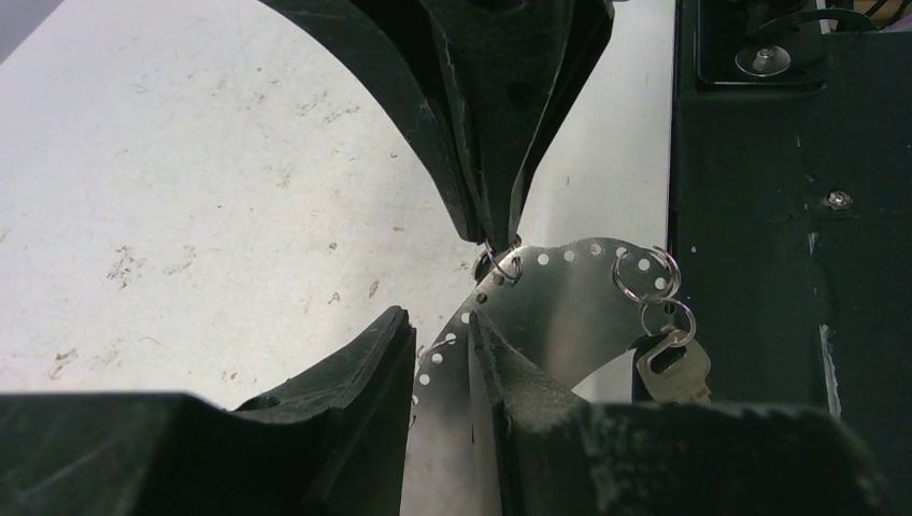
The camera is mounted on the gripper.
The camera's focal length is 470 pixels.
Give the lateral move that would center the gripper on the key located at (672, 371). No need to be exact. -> 0.08 meters right
